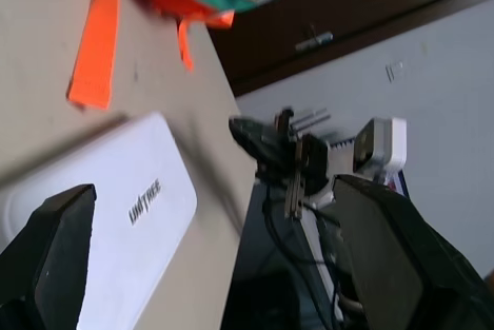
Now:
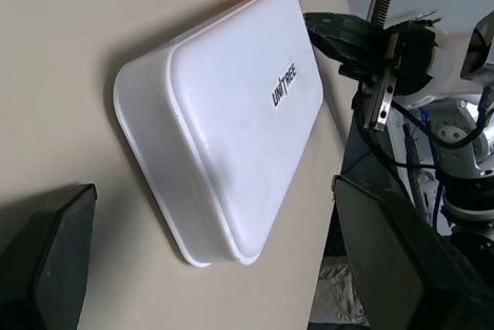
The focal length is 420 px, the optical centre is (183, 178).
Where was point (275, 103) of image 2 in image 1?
[132, 220]
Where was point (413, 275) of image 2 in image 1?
on the gripper
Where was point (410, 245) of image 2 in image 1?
on the gripper
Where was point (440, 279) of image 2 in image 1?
on the gripper
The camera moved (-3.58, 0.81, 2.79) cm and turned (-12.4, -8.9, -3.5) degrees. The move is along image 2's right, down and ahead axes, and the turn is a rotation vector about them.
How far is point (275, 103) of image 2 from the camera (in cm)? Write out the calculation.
Same point in image 1: (132, 220)
Lens distortion: small
Corrected for the turn = (132, 220) rotated by (12.4, 8.9, 3.5) degrees = (198, 127)
Parallax in x = 198 - 275 = -77 px
Pixels from centre = 198 - 183 = 15 px
Depth = (focal length * move right - pixels from centre * move ahead) / parallax = (420 * (-3.58) - 15 * 2.79) / (-77) = (-1503.6 - 41.85) / (-77) = -1545.45 / (-77) = 20.1 cm
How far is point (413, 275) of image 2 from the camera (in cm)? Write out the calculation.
Same point in image 1: it moves with the camera, so can't triangulate
Depth ≈ 7.9 cm
